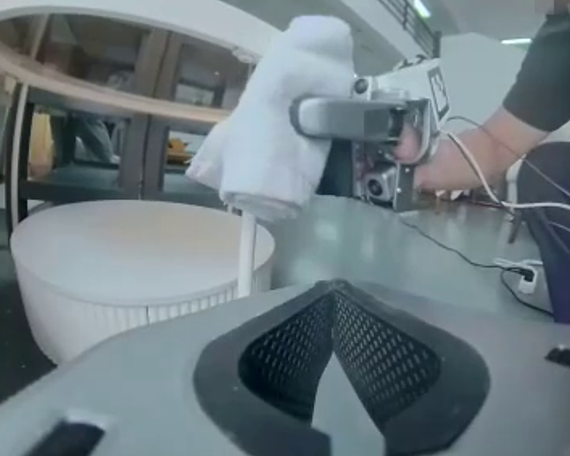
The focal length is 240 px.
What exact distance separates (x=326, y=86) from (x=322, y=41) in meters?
0.036

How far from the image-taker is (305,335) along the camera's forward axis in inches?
4.02

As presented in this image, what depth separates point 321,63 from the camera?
0.152 meters

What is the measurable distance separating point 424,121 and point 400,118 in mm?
34

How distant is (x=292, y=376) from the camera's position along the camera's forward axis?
95mm

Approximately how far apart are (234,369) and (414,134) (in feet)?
0.730

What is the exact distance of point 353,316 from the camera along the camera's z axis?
0.103m

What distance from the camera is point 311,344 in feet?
0.344

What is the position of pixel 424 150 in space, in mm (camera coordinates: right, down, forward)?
(135, -70, 203)

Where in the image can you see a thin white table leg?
[243, 257]

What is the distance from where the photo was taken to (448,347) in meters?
0.066

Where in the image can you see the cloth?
[276,126]

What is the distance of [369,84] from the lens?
0.713ft

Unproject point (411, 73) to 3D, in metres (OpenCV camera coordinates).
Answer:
(0.126, -0.151, 0.189)

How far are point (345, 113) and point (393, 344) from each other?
0.143m

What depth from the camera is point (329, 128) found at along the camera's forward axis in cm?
15.5
